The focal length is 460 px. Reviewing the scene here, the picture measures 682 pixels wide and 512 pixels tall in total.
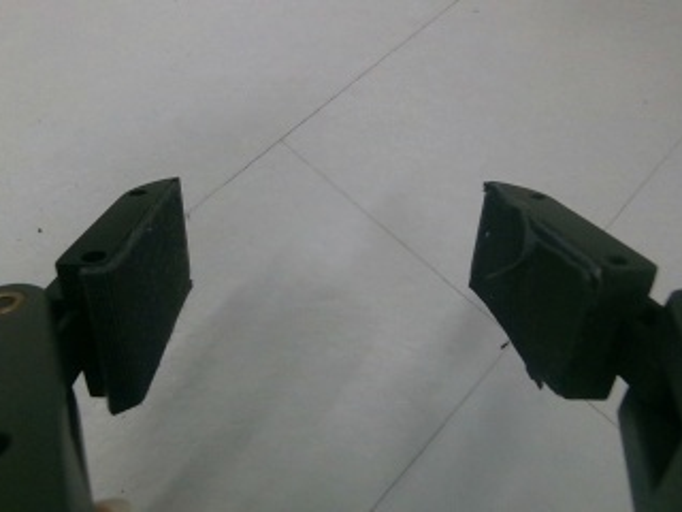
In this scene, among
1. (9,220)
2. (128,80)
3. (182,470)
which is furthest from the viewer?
(128,80)

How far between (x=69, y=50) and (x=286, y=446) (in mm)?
157

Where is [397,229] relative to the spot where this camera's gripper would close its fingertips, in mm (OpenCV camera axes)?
(21, -3, 34)

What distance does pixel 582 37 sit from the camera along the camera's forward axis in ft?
0.584

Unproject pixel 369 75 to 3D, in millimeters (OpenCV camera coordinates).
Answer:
(10, -64, 165)

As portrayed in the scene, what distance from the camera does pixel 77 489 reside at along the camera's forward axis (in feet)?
0.162

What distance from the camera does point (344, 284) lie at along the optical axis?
0.133 metres

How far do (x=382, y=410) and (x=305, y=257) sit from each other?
0.155ft

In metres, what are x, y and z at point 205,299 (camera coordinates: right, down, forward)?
(-0.038, 0.012, 0.128)

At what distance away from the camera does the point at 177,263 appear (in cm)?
10.3

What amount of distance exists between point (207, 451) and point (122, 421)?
23 millimetres

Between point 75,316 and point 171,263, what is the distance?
1.05 inches

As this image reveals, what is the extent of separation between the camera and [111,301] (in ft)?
0.243

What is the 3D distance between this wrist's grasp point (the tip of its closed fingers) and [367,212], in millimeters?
39

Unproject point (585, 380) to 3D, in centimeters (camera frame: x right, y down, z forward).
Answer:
(3.8, 2.0, 7.6)

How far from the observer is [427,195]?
0.147 metres

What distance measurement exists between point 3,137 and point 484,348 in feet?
0.542

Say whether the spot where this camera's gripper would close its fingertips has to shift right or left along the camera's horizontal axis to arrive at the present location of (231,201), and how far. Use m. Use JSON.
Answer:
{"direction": "left", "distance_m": 0.029}

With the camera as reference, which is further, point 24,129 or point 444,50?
point 444,50

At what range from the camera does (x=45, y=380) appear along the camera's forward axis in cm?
5.8

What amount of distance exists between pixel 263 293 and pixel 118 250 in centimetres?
5.7

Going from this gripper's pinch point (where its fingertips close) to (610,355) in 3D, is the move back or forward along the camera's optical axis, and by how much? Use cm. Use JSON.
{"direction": "back", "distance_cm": 3.5}

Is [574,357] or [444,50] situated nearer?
[574,357]

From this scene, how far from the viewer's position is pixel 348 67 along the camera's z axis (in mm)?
166

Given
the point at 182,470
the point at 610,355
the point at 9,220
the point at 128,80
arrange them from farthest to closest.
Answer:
1. the point at 128,80
2. the point at 9,220
3. the point at 182,470
4. the point at 610,355

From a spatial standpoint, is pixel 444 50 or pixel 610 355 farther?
pixel 444 50

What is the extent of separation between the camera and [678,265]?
14.4cm
